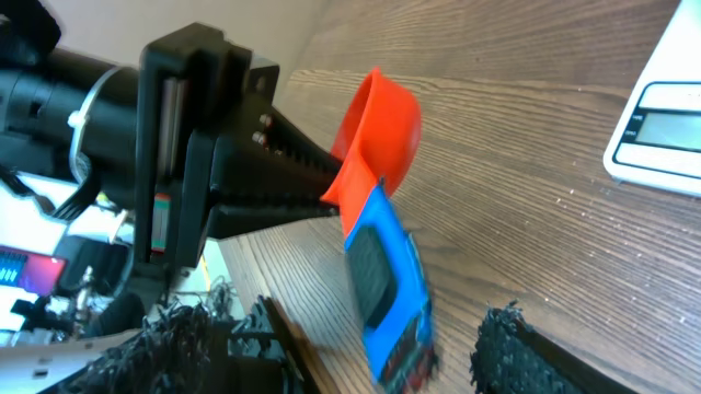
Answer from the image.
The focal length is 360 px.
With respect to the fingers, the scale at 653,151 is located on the right.
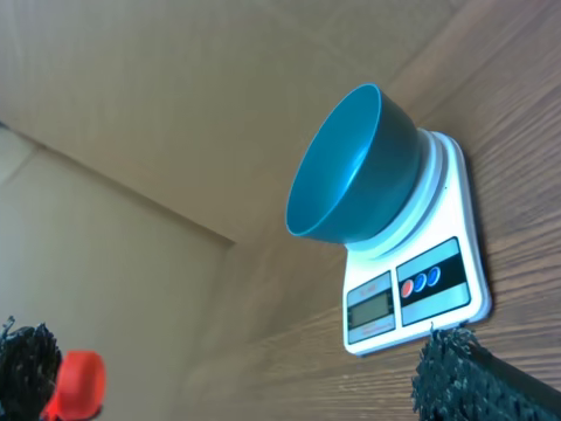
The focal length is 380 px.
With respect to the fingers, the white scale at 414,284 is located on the right.
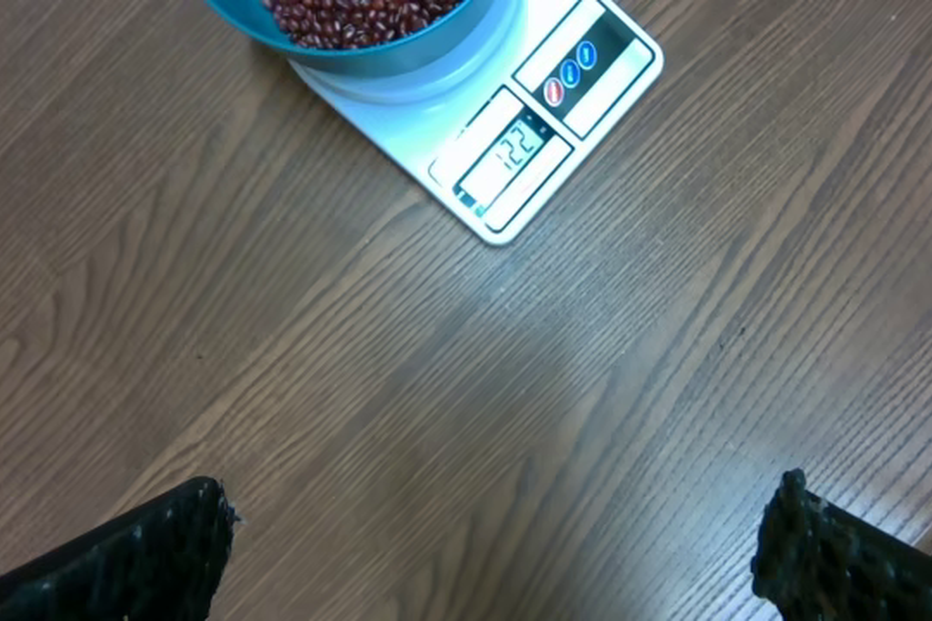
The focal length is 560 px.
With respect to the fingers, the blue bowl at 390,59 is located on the left.
